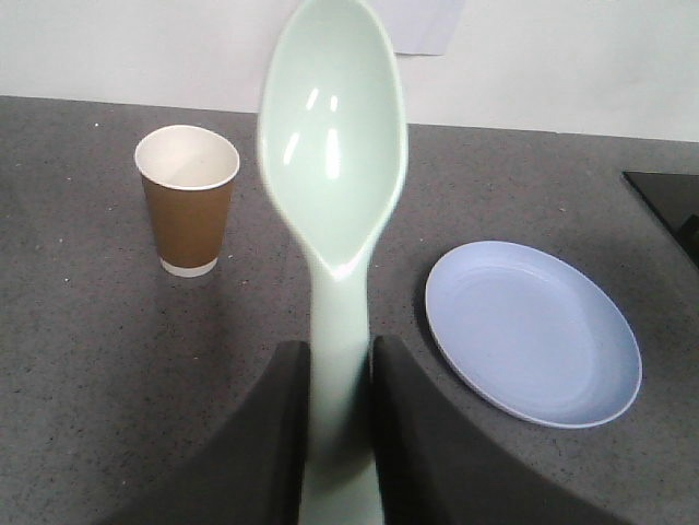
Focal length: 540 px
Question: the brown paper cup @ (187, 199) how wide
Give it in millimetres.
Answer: 78 millimetres

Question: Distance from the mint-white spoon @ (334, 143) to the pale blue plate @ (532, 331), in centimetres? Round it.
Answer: 50 centimetres

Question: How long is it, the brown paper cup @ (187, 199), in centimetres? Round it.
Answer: 14 centimetres

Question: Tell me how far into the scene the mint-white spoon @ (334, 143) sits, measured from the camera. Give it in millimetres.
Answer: 134 millimetres

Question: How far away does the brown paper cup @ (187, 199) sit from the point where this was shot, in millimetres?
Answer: 453 millimetres

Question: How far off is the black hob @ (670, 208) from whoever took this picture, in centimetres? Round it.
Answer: 78 centimetres

